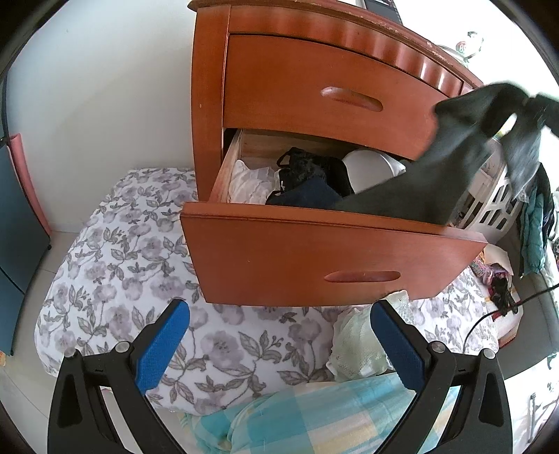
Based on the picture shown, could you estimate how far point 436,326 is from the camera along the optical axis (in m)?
0.39

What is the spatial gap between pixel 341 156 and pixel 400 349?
0.43 meters

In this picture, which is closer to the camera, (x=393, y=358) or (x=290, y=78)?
(x=393, y=358)

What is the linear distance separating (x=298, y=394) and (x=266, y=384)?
109 mm

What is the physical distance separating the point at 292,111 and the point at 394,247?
233mm

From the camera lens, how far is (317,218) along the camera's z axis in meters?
0.17

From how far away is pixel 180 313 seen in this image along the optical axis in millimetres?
100

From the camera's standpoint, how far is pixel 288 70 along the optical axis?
0.736ft

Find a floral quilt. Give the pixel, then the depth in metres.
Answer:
(115, 272), 0.382 metres

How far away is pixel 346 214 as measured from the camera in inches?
6.87

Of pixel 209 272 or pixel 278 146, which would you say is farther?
pixel 278 146

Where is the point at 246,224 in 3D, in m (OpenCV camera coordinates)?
(-0.025, -0.012, 0.164)

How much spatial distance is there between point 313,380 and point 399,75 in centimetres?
51.0

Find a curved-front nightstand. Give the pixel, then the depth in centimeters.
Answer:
(314,87), 24.4 centimeters

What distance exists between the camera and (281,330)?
366mm

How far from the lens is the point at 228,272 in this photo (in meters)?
0.21

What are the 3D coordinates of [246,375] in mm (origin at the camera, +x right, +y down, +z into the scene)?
(-53, 223, 301)

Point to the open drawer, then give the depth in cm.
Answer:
(314,258), 19.8 cm

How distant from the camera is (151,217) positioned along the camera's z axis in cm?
51.2

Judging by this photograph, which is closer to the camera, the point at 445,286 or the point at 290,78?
the point at 290,78
